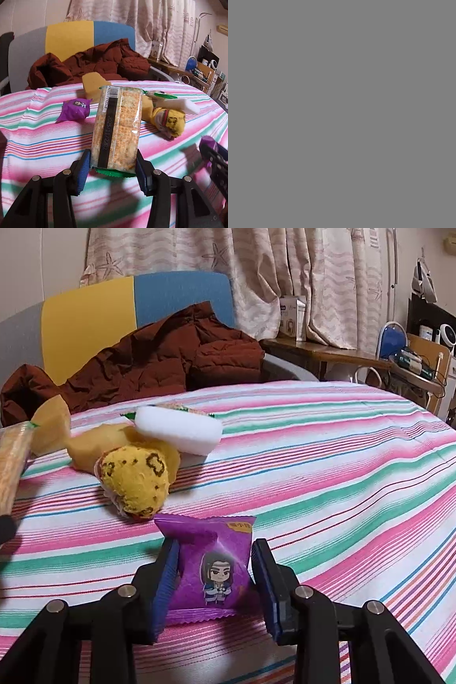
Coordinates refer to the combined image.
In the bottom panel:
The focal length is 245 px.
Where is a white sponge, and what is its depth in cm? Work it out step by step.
Location: (177, 432)
Edges: (133, 421), (220, 438)
Apparent span = sqrt((220 - 133)**2 + (438 - 421)**2) = 89 px
Actual span ~ 5.9 cm
Depth = focal length * actual span / apparent span = 245 * 5.9 / 89 = 16.2 cm
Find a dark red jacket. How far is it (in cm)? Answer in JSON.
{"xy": [144, 360], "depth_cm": 75.7}
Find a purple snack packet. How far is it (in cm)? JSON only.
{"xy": [211, 560], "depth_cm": 10.1}
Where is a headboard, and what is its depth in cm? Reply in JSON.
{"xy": [135, 301], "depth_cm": 68.8}
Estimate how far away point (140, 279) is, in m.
0.67
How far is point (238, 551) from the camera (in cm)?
10.5
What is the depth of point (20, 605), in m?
0.11
